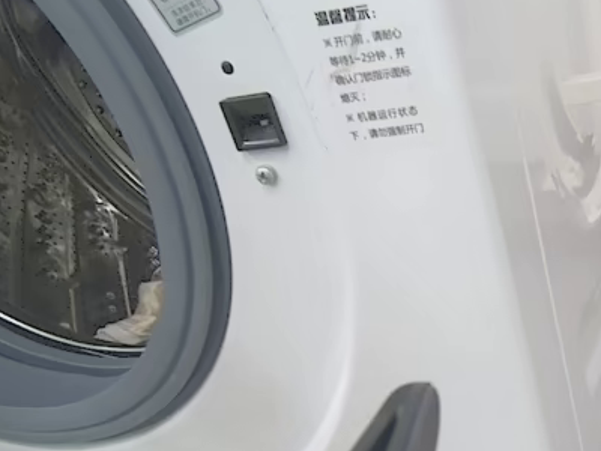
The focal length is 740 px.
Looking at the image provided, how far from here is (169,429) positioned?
40.8 cm

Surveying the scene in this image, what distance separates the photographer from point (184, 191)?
326 mm

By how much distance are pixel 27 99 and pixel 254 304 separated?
1.324ft

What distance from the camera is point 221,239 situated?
1.102 ft

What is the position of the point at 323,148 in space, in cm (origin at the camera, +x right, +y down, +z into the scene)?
(0.9, -2.7, 27.1)

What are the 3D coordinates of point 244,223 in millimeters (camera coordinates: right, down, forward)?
(-21, 0, 324)

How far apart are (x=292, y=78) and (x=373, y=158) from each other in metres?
0.04

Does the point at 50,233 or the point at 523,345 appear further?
the point at 50,233

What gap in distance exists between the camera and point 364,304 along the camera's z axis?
0.980 ft

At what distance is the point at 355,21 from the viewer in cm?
24.6

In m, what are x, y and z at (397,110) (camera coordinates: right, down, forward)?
(0.032, -0.038, 0.253)

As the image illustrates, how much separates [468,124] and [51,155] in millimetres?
494

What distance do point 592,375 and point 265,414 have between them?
0.17 m

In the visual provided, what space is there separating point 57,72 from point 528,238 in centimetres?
49.4

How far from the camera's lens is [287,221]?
1.027 feet

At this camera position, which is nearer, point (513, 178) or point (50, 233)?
point (513, 178)

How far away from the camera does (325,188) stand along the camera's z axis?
0.970ft

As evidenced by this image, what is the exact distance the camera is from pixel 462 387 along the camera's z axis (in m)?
0.30

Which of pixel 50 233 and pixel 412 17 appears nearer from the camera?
pixel 412 17

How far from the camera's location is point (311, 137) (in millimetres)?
289
